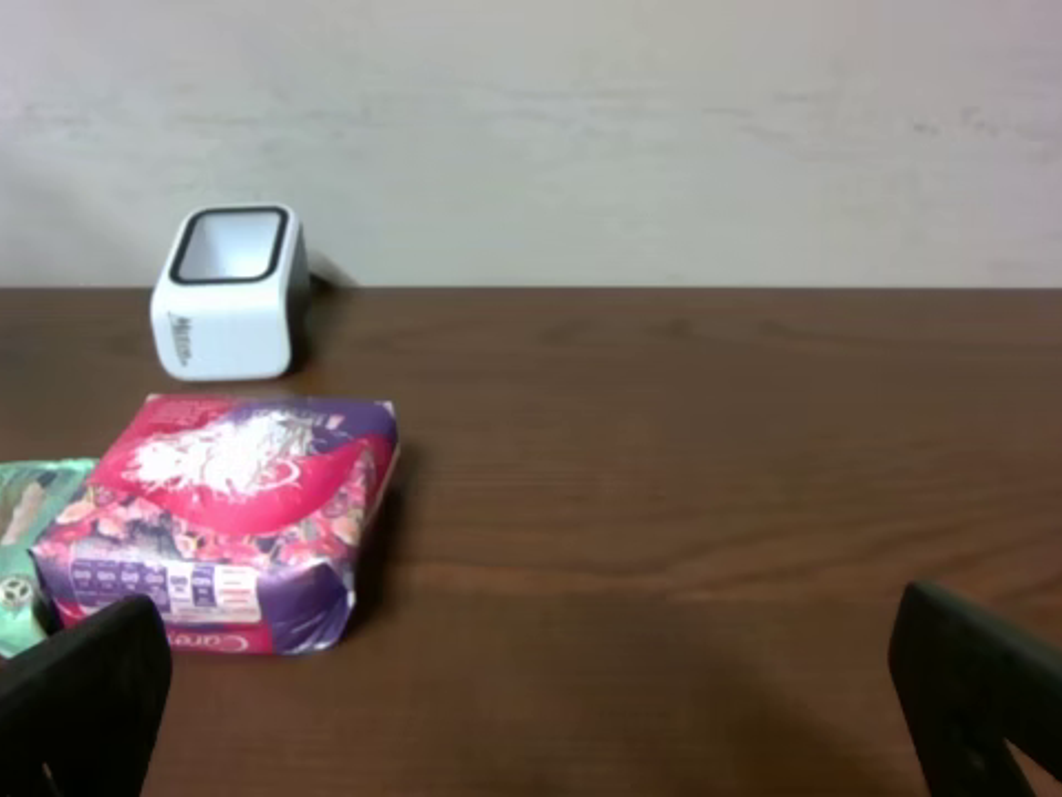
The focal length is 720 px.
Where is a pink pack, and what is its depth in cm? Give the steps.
Location: (217, 516)
Endpoints: (60, 511), (363, 530)
Apparent size = √((363 - 60)² + (530 - 511)²) = 304 px
True size ≈ 12.1 cm
Distance = focal length × true size / apparent size = 720 × 12.1 / 304 = 28.7 cm
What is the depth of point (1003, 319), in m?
0.54
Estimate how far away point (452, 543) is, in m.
0.34
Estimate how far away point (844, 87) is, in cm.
52.5
